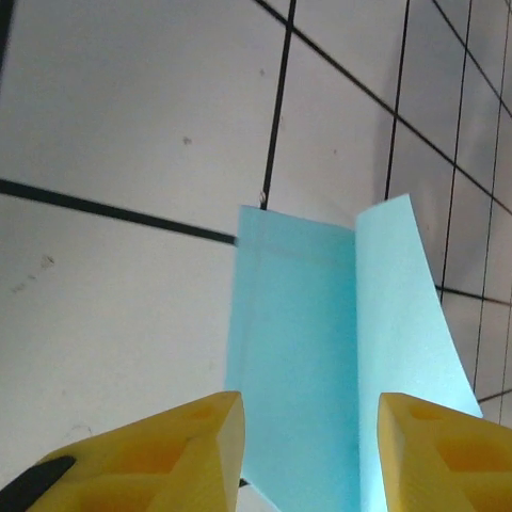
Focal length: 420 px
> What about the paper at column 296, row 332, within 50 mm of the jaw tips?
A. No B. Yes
A. No
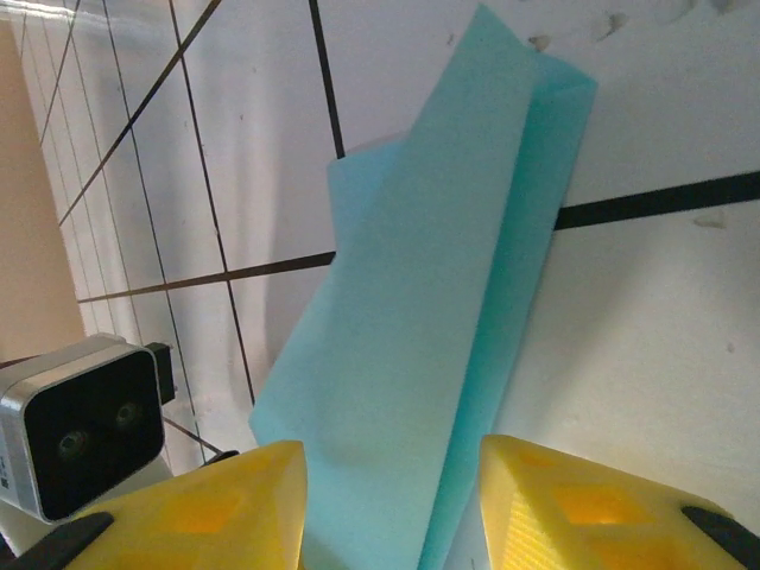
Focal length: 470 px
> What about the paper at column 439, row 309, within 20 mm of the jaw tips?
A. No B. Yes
A. No
